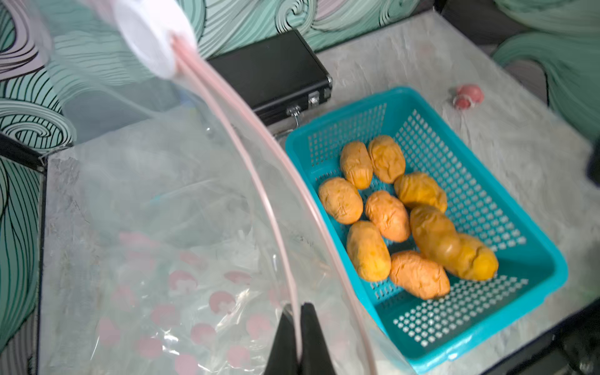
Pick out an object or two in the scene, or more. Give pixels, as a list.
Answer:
- zipper bag (194, 226)

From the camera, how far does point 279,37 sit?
0.536 metres

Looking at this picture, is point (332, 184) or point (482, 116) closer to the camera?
point (332, 184)

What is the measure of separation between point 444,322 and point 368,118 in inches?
12.89

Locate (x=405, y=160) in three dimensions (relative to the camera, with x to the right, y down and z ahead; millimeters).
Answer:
(229, -61, 441)

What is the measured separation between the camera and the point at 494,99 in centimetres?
50.8

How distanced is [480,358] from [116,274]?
634 mm

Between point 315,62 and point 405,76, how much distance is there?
9.89 inches

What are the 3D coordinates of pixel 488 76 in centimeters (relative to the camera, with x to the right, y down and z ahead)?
(49.4, -27.8, 54.0)

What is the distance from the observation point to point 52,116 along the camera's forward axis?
484 millimetres

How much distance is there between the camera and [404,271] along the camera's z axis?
327mm

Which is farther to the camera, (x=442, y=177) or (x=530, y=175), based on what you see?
(x=530, y=175)

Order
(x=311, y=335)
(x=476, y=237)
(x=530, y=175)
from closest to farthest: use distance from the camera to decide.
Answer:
(x=311, y=335)
(x=476, y=237)
(x=530, y=175)

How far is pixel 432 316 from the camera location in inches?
11.72

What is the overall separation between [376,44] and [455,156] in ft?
1.421

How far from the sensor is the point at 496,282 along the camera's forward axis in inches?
11.79

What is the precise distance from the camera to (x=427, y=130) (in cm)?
38.1

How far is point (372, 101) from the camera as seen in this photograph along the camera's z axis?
0.387 meters
